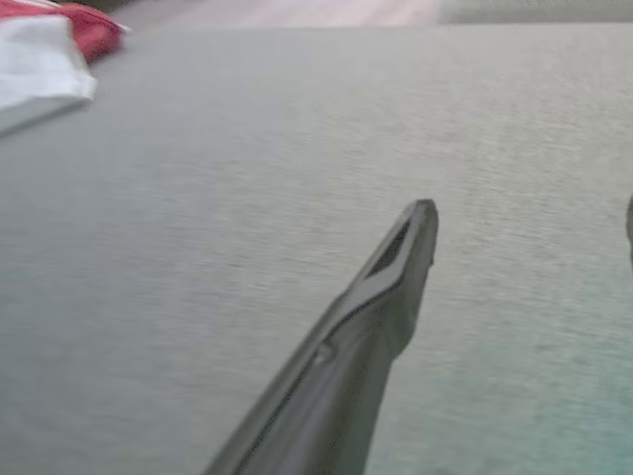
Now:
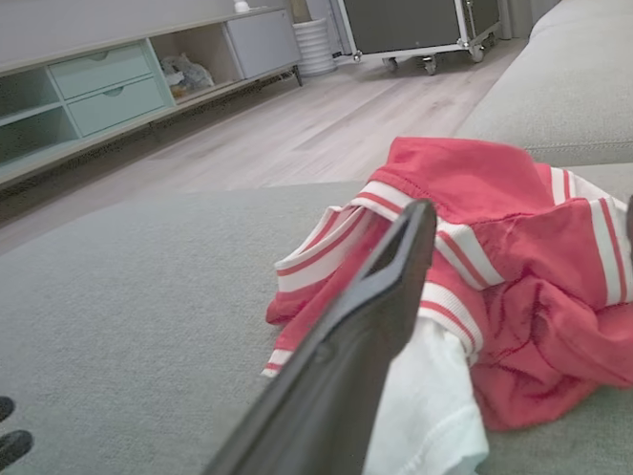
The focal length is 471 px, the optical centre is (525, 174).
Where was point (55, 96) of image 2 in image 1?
out of view
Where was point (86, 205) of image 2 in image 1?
hidden
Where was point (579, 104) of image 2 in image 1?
out of view
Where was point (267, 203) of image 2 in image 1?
[193, 49]
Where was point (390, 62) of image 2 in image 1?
out of view
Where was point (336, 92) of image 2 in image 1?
out of view
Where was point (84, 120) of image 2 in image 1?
out of view
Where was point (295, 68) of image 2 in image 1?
out of view
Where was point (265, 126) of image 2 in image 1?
out of view
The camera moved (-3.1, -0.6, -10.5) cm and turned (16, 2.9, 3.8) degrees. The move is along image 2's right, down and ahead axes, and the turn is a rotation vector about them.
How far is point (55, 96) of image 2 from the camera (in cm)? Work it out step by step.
In image 1: out of view, so can't triangulate
Estimated depth ≈ 170.0 cm
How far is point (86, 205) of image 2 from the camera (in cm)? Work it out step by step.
In image 1: hidden, so can't triangulate
Estimated depth ≈ 163.6 cm
